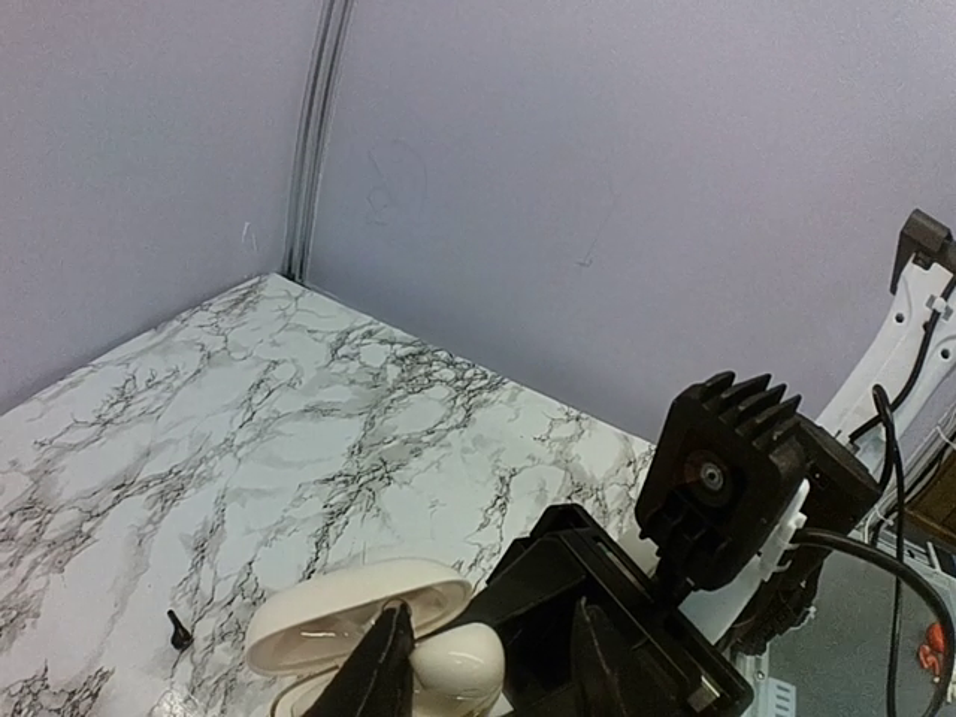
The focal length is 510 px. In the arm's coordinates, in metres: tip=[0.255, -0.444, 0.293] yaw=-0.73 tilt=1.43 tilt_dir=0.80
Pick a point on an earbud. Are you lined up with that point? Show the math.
Earbud: at (457, 660)
Spot straight below the gripper: (482, 646)
Gap right in the image ≈ -0.006 m
Gap up in the image ≈ -0.004 m
Image right, in the arm's axes = (cos(yaw), sin(yaw)) = (cos(-0.73), sin(-0.73)) = (0.745, -0.667)
Image up, in the arm's axes = (-sin(yaw), cos(yaw)) = (0.667, 0.745)
Move = gap right * image right + gap up * image up = -0.006 * (0.745, -0.667) + (-0.004) * (0.667, 0.745) = (-0.007, 0.001) m
New position = tip + move = (0.255, -0.444) + (-0.007, 0.001) = (0.248, -0.443) m
Distance to move = sqrt((-0.007)^2 + 0.001^2) = 0.007 m
Lined up (within 0.02 m)? 0.007 < 0.02, so yes
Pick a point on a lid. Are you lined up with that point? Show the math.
Lid: at (347, 605)
Spot straight below the gripper: (482, 646)
Gap right in the image ≈ -0.030 m
Gap up in the image ≈ 0.002 m
Image right, in the arm's axes = (cos(yaw), sin(yaw)) = (cos(-0.73), sin(-0.73)) = (0.745, -0.667)
Image up, in the arm's axes = (-sin(yaw), cos(yaw)) = (0.667, 0.745)
Move = gap right * image right + gap up * image up = -0.030 * (0.745, -0.667) + 0.002 * (0.667, 0.745) = (-0.021, 0.021) m
New position = tip + move = (0.255, -0.444) + (-0.021, 0.021) = (0.234, -0.423) m
Distance to move = sqrt((-0.021)^2 + 0.021^2) = 0.030 m
Lined up (within 0.02 m)? 0.030 >= 0.02, so no
